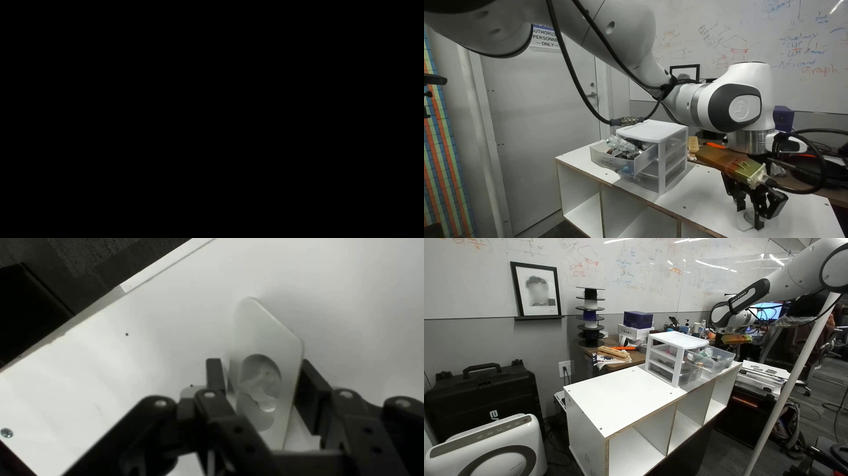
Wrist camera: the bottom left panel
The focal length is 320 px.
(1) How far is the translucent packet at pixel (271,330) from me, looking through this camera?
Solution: 16.0 centimeters.
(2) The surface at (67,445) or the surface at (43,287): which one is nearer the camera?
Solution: The surface at (67,445).
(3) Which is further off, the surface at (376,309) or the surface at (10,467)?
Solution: The surface at (10,467).
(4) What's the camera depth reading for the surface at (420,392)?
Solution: 17.4 centimeters.
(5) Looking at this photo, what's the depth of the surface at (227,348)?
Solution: 16.8 centimeters.
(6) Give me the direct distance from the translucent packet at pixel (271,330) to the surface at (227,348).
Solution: 2.4 centimeters.
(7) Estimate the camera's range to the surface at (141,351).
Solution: 17.1 centimeters.
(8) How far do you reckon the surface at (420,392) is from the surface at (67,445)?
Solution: 20.6 centimeters.
